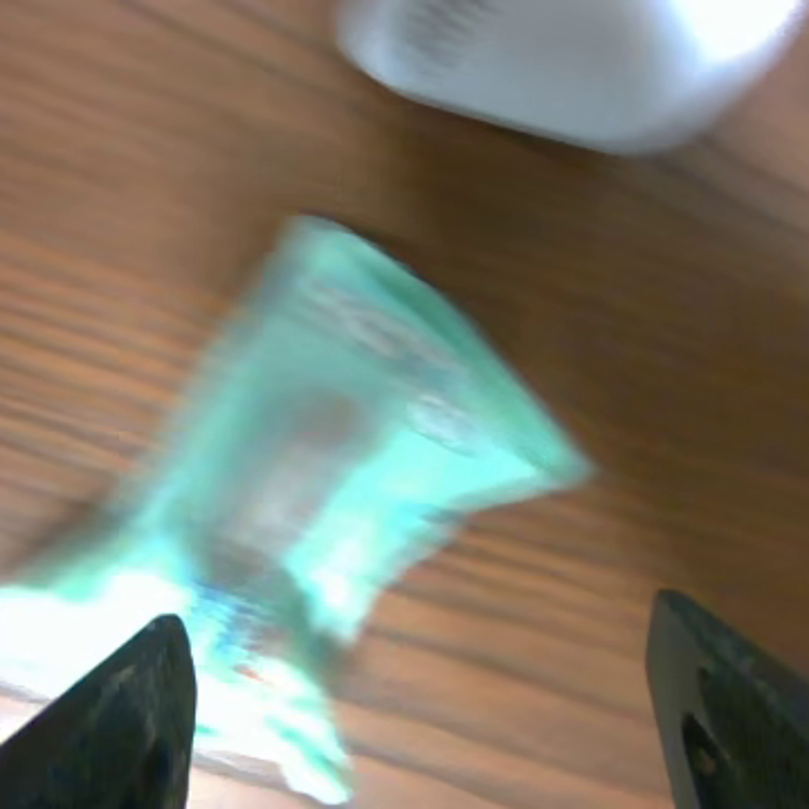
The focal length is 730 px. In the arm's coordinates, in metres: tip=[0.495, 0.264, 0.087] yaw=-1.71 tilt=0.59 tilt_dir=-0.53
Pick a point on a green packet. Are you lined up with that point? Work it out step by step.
Green packet: pixel (358, 428)
Spot straight below the gripper: (312, 579)
Gap right in the image: about 0.011 m
Gap up in the image: about 0.038 m
Image right, in the arm's axes = (cos(yaw), sin(yaw)) = (cos(-1.71), sin(-1.71)) = (-0.139, -0.990)
Image up, in the arm's axes = (-sin(yaw), cos(yaw)) = (0.990, -0.139)
Move = gap right * image right + gap up * image up = 0.011 * (-0.139, -0.990) + 0.038 * (0.990, -0.139) = (0.036, -0.016) m
New position = tip + move = (0.495, 0.264) + (0.036, -0.016) = (0.531, 0.248) m
Length of the move = sqrt(0.036^2 + (-0.016)^2) = 0.039 m
Lined up (within 0.02 m)? 0.039 >= 0.02, so no
